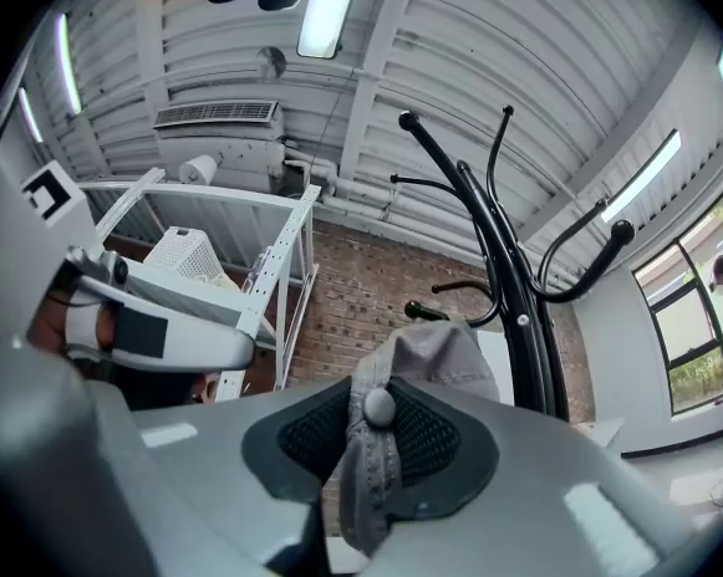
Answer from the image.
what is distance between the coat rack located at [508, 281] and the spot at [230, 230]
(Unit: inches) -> about 42.9 inches
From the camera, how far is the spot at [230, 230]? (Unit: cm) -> about 82.8 centimeters
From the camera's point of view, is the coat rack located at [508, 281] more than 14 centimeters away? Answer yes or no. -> yes
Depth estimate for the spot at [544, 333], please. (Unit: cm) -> about 14.5 centimeters
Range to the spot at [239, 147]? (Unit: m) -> about 1.043 meters
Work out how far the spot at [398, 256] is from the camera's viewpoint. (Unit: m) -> about 1.560 meters
